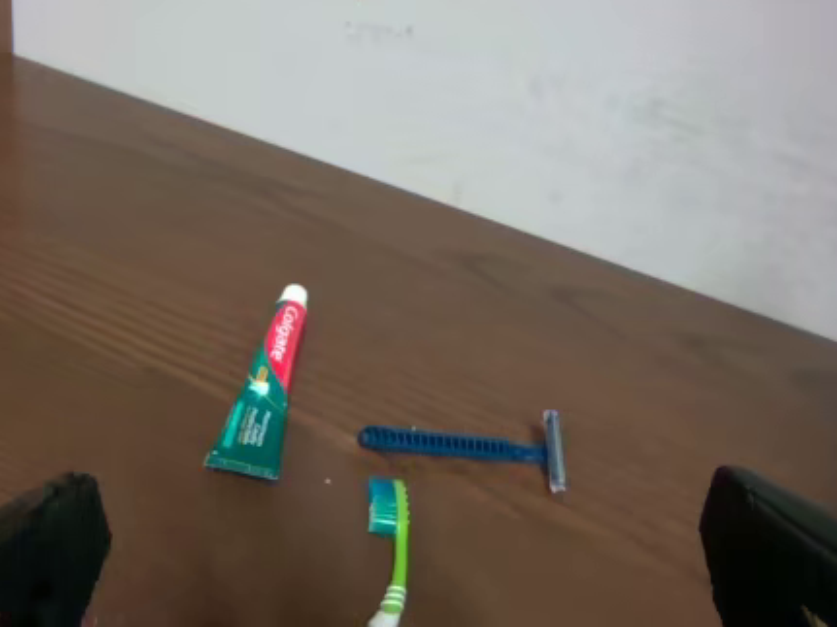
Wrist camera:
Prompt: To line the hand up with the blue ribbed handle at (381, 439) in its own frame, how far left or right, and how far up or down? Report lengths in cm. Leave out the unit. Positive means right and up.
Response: -0.4, -14.9

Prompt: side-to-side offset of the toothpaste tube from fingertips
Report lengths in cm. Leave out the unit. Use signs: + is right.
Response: -6.8

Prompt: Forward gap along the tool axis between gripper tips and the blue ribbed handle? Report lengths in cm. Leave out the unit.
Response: 19.0

